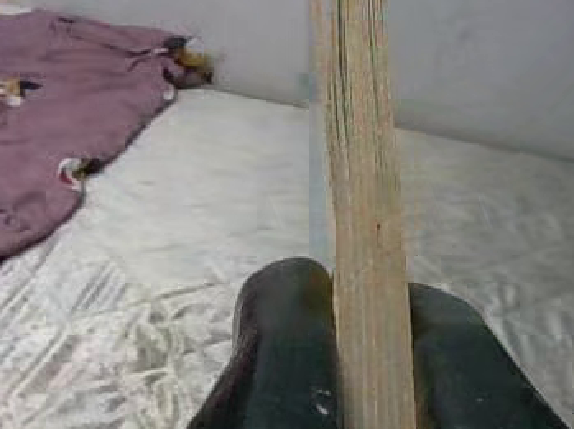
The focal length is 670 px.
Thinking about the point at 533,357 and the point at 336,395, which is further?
the point at 533,357

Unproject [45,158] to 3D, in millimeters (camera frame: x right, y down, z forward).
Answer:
(-342, -78, 972)

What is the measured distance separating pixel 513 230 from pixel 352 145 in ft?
3.34

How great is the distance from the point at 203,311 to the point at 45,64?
0.76 meters

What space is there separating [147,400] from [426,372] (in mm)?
585

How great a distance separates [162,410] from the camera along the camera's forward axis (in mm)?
605

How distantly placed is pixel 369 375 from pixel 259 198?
3.110 ft

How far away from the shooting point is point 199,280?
2.621 ft

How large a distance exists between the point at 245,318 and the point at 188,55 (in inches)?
53.95

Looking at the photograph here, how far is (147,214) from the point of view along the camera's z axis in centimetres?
92.4

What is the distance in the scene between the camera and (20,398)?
1.955 ft

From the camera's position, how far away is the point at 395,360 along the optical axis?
0.07 m

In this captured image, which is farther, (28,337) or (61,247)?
(61,247)

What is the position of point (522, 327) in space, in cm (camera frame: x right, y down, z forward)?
(28.9, 13.9, 80.4)

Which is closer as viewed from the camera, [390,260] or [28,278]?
[390,260]

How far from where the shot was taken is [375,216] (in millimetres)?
79

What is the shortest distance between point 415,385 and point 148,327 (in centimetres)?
66.6

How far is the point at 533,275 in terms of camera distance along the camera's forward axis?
3.039ft

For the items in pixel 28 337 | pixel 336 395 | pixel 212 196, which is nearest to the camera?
pixel 336 395

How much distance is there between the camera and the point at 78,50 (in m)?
1.36

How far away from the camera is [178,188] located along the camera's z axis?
1.01 m

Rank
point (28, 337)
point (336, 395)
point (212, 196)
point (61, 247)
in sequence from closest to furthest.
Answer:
point (336, 395) < point (28, 337) < point (61, 247) < point (212, 196)

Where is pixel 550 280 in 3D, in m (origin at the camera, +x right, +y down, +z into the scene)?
(0.369, 0.092, 0.918)
